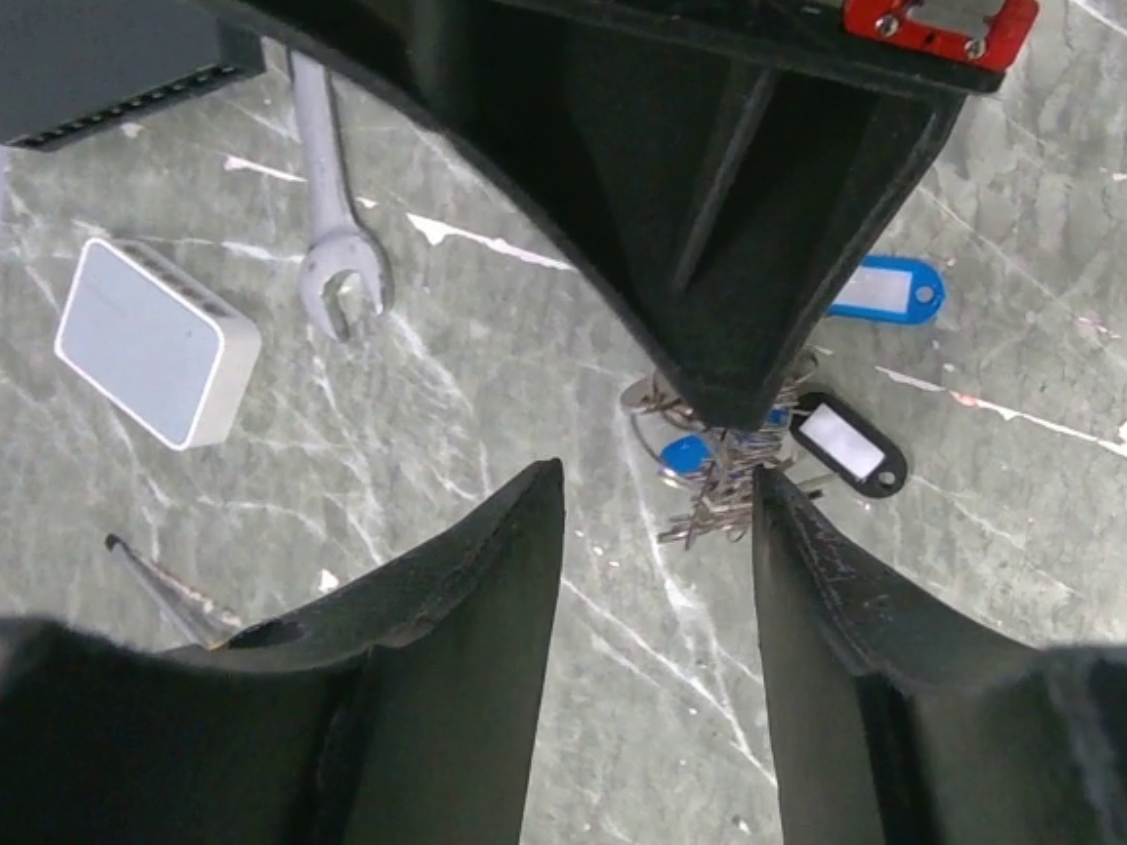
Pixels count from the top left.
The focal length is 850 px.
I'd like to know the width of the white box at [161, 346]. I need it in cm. 7.4
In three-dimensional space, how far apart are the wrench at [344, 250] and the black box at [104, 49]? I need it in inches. 6.3
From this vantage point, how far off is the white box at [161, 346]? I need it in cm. 40.1
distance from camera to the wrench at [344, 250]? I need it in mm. 375
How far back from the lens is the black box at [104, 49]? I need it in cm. 39.5
